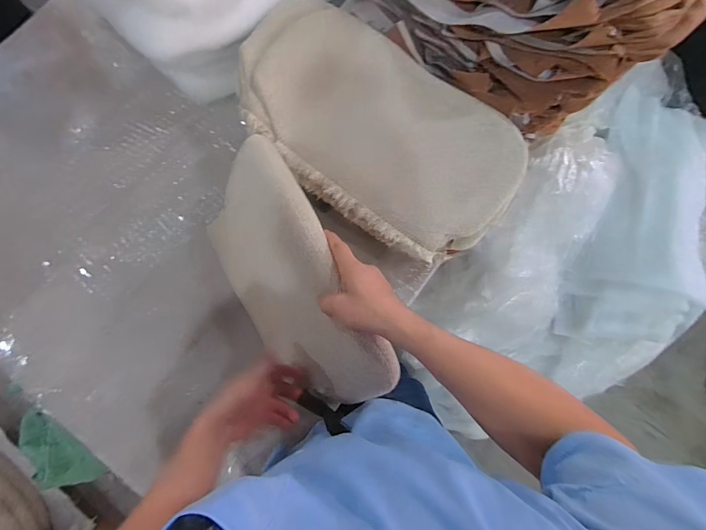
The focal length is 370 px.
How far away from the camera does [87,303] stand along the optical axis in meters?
0.682

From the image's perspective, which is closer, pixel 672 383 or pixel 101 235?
pixel 101 235

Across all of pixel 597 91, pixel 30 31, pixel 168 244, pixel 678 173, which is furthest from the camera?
pixel 678 173

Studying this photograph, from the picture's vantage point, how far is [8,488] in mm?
1114

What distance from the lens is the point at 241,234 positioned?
63.1cm

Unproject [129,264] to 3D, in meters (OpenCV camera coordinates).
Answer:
(-0.424, -0.002, 0.696)

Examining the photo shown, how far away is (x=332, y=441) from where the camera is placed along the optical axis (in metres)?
0.447

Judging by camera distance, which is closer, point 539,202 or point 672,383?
point 539,202

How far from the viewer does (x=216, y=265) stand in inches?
26.94

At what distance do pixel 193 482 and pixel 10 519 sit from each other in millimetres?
1142

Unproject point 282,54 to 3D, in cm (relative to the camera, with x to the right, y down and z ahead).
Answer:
(-11.7, -35.3, 61.5)

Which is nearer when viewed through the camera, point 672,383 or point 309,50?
point 309,50

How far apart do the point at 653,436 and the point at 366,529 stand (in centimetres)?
152.3

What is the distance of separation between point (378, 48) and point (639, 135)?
769 millimetres

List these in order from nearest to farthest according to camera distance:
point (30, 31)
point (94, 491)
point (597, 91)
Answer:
1. point (597, 91)
2. point (30, 31)
3. point (94, 491)

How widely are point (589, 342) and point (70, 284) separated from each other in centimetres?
117.0

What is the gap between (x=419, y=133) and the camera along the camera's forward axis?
63.1 centimetres

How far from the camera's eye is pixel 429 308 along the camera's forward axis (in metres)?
0.898

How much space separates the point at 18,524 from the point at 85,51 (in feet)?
4.319

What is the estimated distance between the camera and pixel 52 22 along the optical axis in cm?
79.9

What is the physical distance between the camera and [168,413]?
2.081 feet

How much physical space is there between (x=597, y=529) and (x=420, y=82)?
0.635 m

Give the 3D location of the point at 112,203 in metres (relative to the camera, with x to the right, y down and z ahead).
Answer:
(-0.473, -0.121, 0.720)
